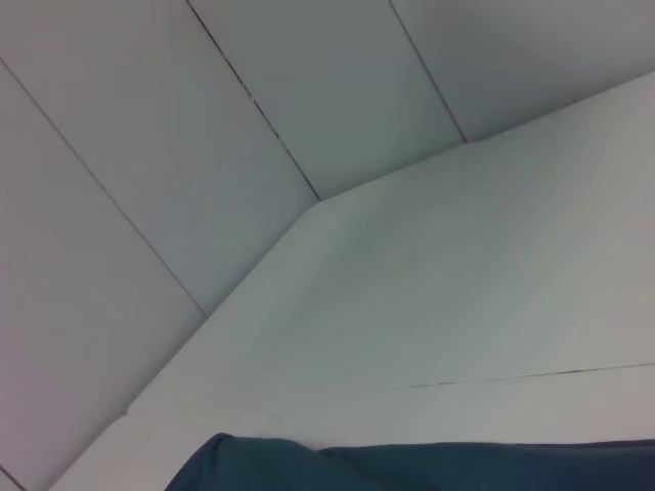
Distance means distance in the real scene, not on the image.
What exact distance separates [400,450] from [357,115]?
0.774 meters

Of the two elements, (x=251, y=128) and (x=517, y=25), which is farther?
(x=251, y=128)

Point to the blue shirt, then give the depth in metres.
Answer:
(409, 465), 0.473 metres

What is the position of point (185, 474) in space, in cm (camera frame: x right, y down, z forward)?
(-15.2, 23.2, 64.2)

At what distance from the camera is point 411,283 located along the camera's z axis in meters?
0.735

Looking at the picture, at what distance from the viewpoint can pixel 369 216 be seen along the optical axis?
103.7cm

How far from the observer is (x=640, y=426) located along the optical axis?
38.8 centimetres

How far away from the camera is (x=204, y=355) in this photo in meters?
0.951

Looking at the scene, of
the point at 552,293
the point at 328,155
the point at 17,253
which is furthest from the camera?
the point at 328,155

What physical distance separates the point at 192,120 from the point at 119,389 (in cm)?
50.1

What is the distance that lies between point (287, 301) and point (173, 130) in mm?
418

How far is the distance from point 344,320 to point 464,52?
489mm

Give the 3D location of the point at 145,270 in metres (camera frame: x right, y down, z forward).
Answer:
(-0.316, 0.038, 1.049)

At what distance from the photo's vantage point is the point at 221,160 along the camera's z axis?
3.923 feet

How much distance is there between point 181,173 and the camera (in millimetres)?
1129

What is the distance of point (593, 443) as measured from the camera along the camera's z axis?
15.58 inches

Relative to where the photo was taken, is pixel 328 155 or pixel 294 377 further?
pixel 328 155

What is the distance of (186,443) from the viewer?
734 millimetres
